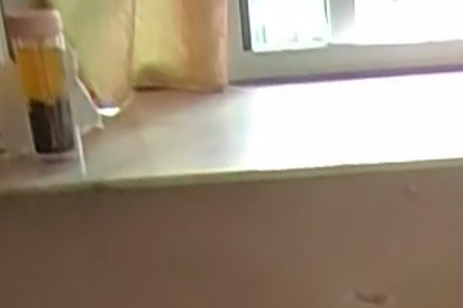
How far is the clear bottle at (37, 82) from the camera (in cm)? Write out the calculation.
Edge pixels: (31, 9), (56, 157)
Real span ~ 16.5 cm
Span in the image = sqrt((56 - 31)**2 + (157 - 9)**2) = 150 px
Focal length ~ 890 px
Distance = focal length * real span / span in the image = 890 * 16.5 / 150 = 97.9 cm
